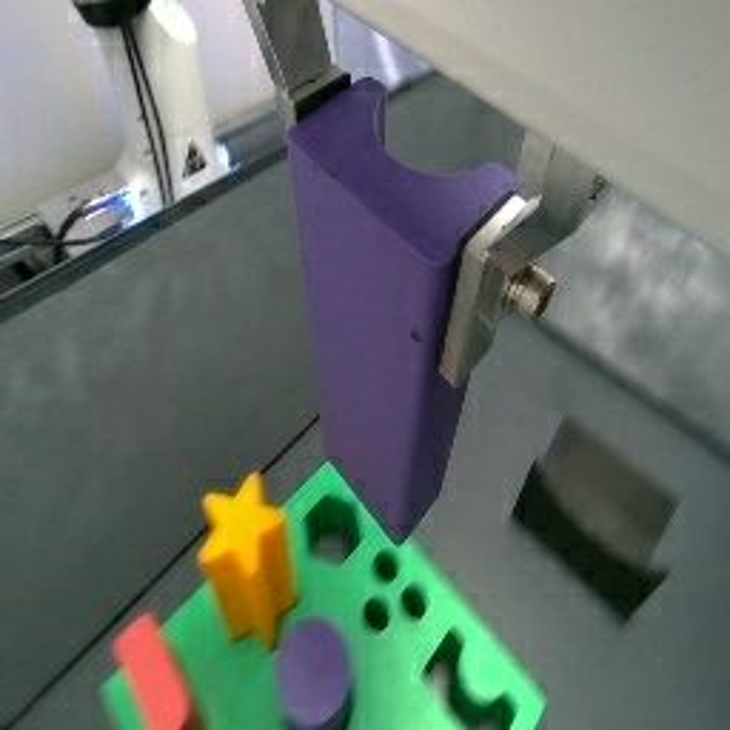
Q: What is the distance between the spot at (434, 583) and the spot at (403, 588), measured point to point? Measure in mm. Roughly is fine. Just the number.
A: 27
Q: Say which is nearer to the lens: the spot at (514, 372) or the spot at (434, 583).
A: spot at (434, 583)
Q: Are the camera and the spot at (49, 357) separated by more than 200 millimetres?
A: yes
Q: Between the spot at (403, 588) and the spot at (680, 583), which is further from where the shot was taken?
A: spot at (680, 583)
